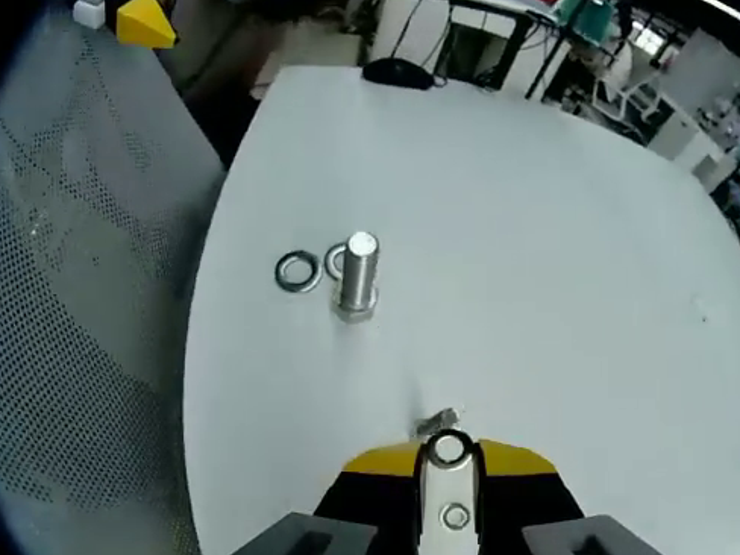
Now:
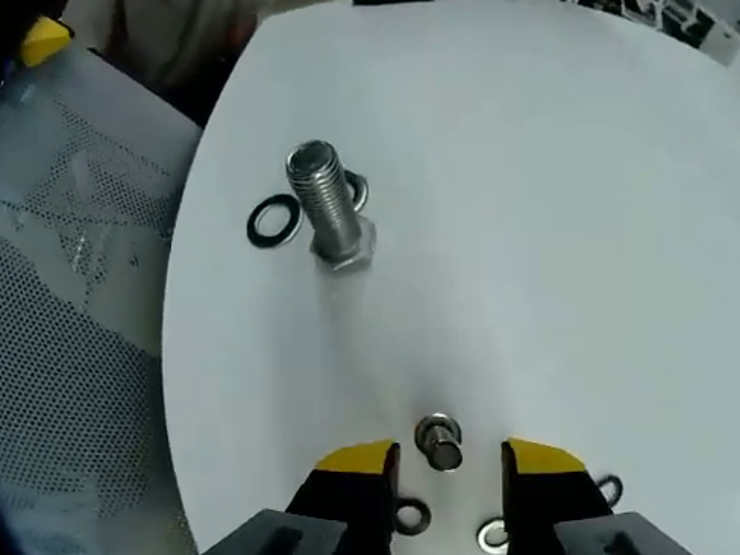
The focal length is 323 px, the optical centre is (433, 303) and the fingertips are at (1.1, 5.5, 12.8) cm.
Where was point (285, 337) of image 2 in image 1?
[304, 365]
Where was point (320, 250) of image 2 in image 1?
[341, 303]
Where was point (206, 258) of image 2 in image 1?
[234, 291]
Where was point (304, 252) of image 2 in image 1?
[321, 301]
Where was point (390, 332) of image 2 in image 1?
[386, 369]
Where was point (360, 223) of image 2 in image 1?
[371, 287]
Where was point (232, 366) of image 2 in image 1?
[255, 384]
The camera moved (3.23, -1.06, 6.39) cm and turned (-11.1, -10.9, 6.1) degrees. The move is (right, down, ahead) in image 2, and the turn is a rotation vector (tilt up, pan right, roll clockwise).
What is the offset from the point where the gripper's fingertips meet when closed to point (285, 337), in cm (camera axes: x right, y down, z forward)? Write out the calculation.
Match in image 1: (304, 365)
Lens distortion: small
Without the rotation = (304, 365) rotated by (11.1, 10.9, -6.1) degrees = (376, 309)
Disparity in x = 376 - 285 = 91 px
Pixels from centre = 376 - 433 = -57 px
Depth = (focal length · move right - pixels from centre · move ahead) / disparity = (323 · 3.23 - (-57) · 6.39) / 91 = (1043.29 - (-364.23)) / 91 = 1407.52 / 91 = 15.5 cm
Right of the camera ≈ -7.6 cm
Down from the camera ≈ 1.7 cm
Offset = (right, down, depth) - fingertips = (-7.6, 1.7, 15.5) - (1.1, 5.5, 12.8) = (-8.7, -3.8, 2.7) cm
Between the fingers? no
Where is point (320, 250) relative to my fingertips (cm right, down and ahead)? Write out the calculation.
Match in image 1: (341, 303)
Lens distortion: small
Without the rotation = (341, 303) rotated by (11.1, 10.9, -6.1) degrees = (401, 247)
Disparity in x = 401 - 320 = 81 px
Pixels from centre = 401 - 433 = -32 px
Depth = (focal length · move right - pixels from centre · move ahead) / disparity = (323 · 3.23 - (-32) · 6.39) / 81 = (1043.29 - (-204.48)) / 81 = 1247.77 / 81 = 15.4 cm
Right of the camera ≈ -5.6 cm
Down from the camera ≈ -2.7 cm
Offset = (right, down, depth) - fingertips = (-5.6, -2.7, 15.4) - (1.1, 5.5, 12.8) = (-6.7, -8.2, 2.6) cm
Between the fingers? no
